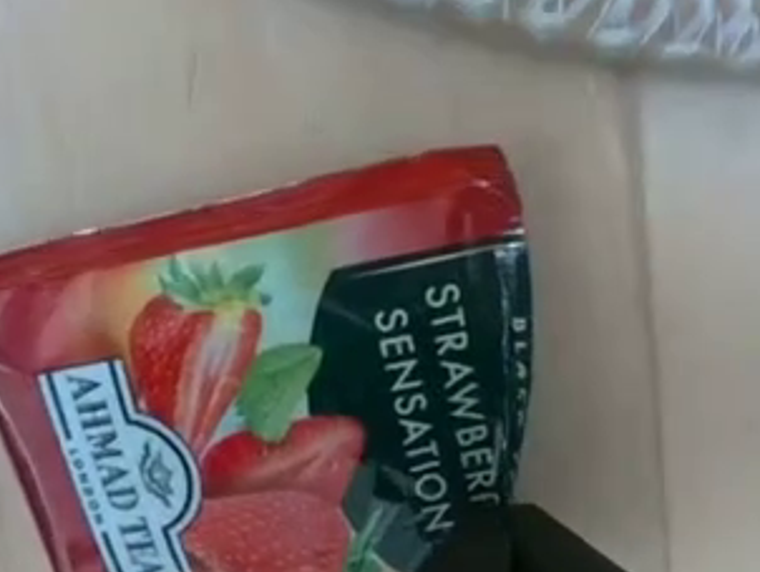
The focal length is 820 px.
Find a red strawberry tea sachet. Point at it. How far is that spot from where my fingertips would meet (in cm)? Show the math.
Where the fingertips would meet: pixel (504, 530), depth: about 10.9 cm
Red strawberry tea sachet: pixel (252, 356), depth: about 9.9 cm
Forward = object depth - fingertip depth = 9.9 - 10.9 = -1.0 cm
Right of the fingertips: about -3.1 cm
Down from the fingertips: about -2.3 cm
Straight-line distance = sqrt(forward^2 + right^2 + down^2) = sqrt((-1.0)^2 + (-3.1)^2 + (-2.3)^2) = 4.0 cm
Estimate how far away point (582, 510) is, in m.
0.110
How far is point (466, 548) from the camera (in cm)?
9.0
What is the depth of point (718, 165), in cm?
9.5
